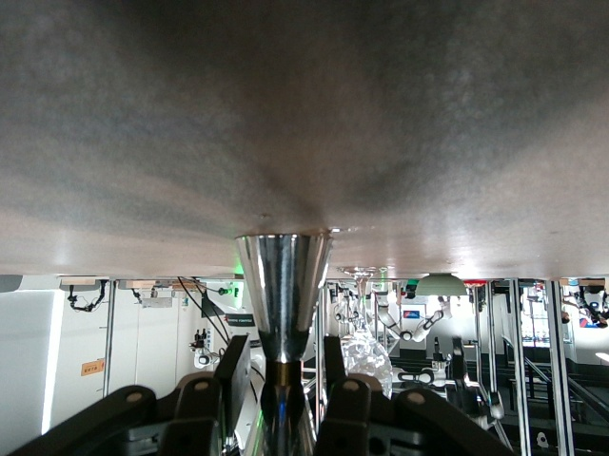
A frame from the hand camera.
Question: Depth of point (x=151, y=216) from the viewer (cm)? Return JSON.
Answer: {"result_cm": 10.1}

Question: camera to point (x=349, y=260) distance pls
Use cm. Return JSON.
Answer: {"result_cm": 30.9}

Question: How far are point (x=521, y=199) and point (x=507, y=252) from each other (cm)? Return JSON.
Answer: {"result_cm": 18.1}

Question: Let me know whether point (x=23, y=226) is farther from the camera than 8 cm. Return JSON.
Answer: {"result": true}

